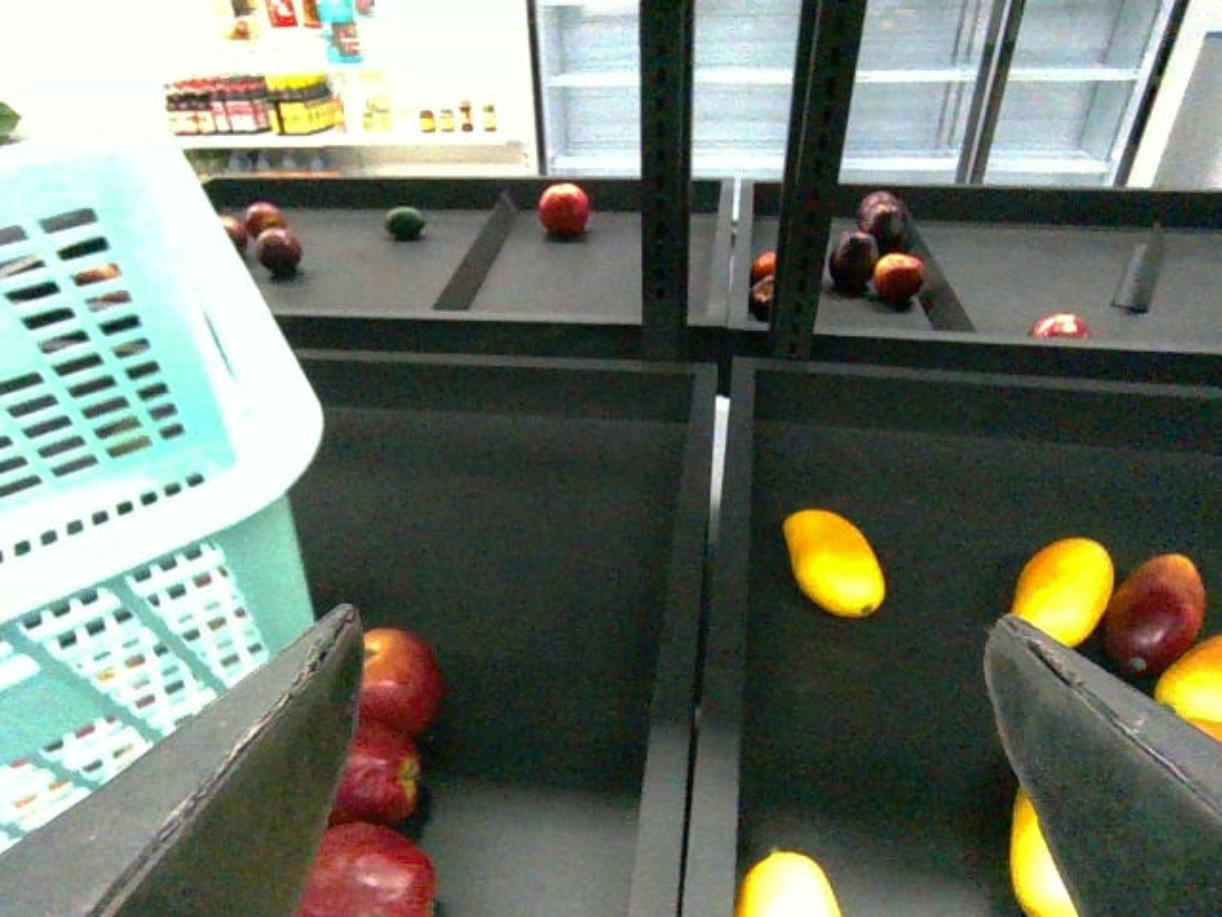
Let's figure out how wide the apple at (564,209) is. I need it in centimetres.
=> roughly 9.8 cm
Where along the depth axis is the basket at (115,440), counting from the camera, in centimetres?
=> Roughly 42.1 cm from the viewpoint.
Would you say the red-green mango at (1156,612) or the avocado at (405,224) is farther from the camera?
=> The avocado, by depth.
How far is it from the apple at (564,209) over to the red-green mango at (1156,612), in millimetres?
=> Close to 1113 mm.
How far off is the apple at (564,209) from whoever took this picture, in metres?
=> About 1.377 m.
